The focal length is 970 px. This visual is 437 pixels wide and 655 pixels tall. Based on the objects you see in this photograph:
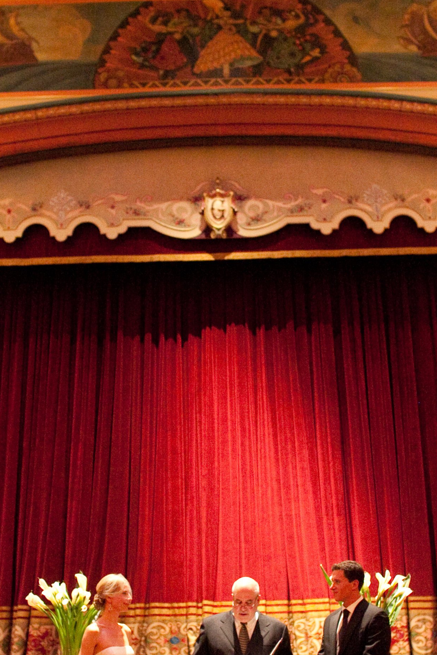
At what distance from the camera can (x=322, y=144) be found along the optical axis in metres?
10.5

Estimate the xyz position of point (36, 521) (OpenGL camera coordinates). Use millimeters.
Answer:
(-1948, -2086, -10260)

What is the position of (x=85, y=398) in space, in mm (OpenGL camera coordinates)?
(-1485, -798, -10804)

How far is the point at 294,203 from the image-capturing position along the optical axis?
33.6ft

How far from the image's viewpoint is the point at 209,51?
1042 centimetres

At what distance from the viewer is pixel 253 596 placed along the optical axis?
5.11 meters

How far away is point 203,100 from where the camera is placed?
33.1 feet

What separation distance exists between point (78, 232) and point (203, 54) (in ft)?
7.51

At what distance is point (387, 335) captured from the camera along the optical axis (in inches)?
432

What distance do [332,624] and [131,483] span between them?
223 inches

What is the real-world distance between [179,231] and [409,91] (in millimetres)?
2753

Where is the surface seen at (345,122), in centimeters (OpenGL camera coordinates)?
(132, 212, -1021)

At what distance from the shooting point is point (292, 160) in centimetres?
1049

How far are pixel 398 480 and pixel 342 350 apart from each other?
5.25ft

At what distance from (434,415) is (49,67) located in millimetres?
5560

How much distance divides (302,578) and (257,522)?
0.77 metres

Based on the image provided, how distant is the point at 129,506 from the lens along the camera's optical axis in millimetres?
10433

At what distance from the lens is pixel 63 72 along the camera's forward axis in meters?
10.4
